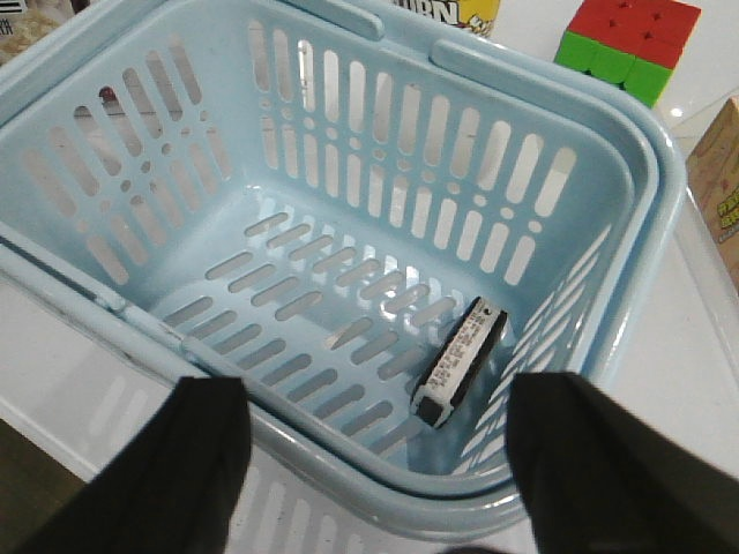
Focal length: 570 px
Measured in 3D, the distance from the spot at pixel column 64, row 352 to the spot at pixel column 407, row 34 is 12.5 inches.
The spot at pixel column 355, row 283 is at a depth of 16.9 inches.
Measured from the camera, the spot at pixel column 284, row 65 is 14.5 inches away.
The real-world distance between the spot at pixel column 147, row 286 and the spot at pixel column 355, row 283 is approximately 6.0 inches.
